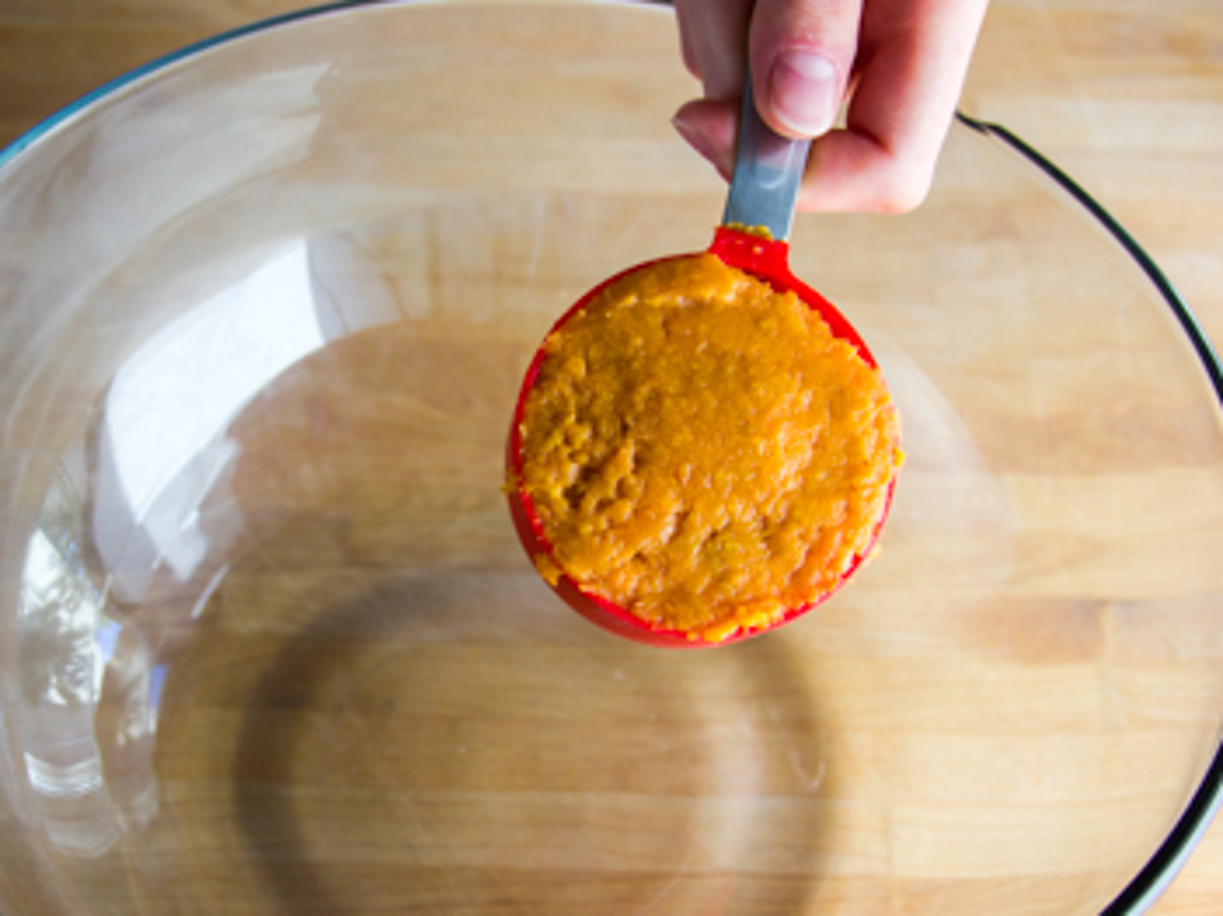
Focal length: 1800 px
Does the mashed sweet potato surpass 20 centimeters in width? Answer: No
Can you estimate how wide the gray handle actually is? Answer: 1.5 centimeters
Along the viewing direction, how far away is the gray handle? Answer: 38.5 centimeters
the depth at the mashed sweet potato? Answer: 35.5 centimeters
